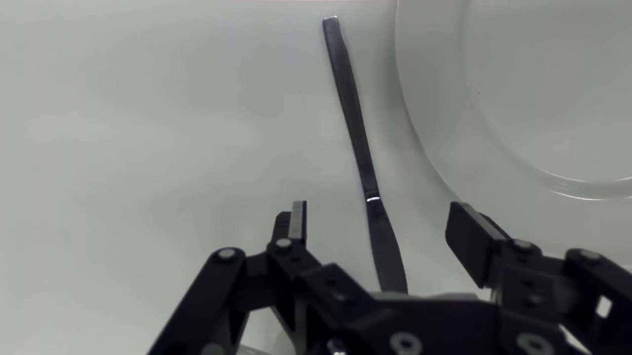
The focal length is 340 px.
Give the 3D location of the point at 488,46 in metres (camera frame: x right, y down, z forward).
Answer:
(0.107, -0.079, 0.203)

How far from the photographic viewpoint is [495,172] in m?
0.20

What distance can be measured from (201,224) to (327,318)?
15.0cm

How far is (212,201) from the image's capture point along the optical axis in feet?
0.69

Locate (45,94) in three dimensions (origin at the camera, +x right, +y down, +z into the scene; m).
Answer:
(-0.165, -0.051, 0.210)

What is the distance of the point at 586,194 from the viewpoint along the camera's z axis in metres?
0.20

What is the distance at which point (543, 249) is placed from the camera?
199mm

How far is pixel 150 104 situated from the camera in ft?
0.69

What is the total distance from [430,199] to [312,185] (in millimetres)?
74

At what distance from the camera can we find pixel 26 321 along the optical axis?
213 mm

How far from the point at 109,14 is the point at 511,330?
254 mm

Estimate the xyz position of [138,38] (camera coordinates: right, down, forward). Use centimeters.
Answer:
(-10.7, -8.6, 20.9)

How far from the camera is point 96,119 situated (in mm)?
210

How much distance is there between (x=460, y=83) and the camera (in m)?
0.20

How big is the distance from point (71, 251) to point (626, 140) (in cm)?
34.7

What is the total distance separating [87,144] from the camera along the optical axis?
211 millimetres

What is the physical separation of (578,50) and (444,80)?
0.09 metres

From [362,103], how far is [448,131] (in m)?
0.05
